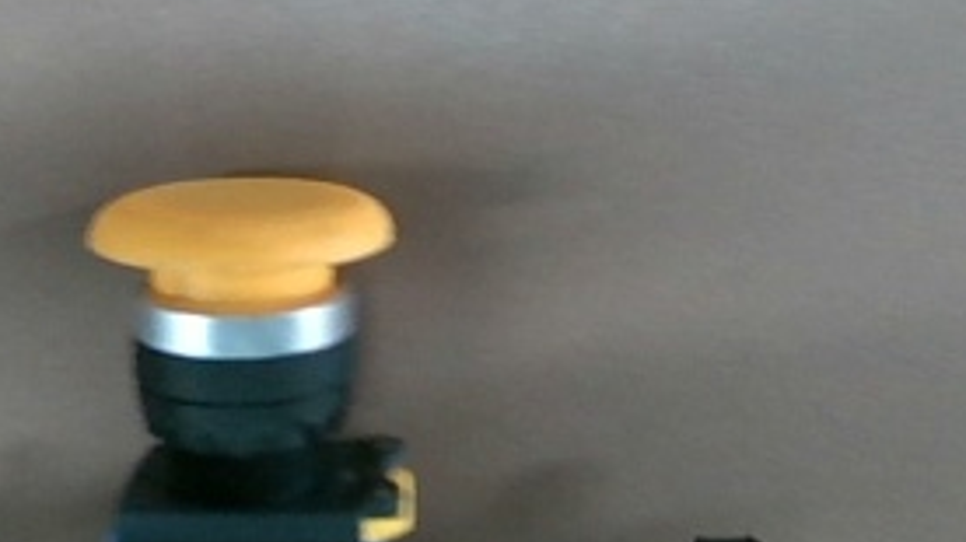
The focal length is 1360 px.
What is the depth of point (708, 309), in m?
0.20
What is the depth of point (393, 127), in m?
0.20
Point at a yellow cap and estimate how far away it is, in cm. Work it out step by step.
Pixel: (246, 243)
Edge pixels: (89, 246), (386, 246)
Size in pixels = 386 - 89 = 297 px
Actual size ≈ 3.8 cm
Distance = focal length × actual size / size in pixels = 1360 × 3.8 / 297 = 17.4 cm
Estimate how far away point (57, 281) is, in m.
0.20
